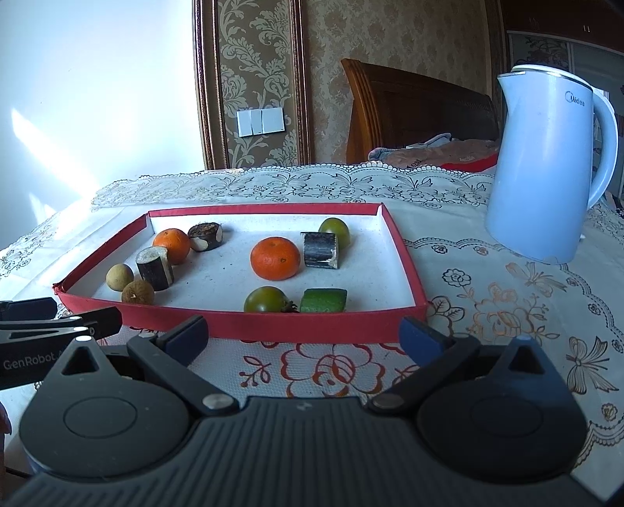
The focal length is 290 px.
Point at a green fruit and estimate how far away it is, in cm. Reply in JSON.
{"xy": [334, 226], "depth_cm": 29.1}
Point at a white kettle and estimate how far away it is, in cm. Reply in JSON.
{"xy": [545, 190], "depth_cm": 24.1}
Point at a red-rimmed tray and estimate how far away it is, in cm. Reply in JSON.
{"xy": [213, 284], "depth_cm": 26.5}
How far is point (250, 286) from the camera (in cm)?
25.9
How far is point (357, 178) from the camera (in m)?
0.550
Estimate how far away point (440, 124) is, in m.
1.418
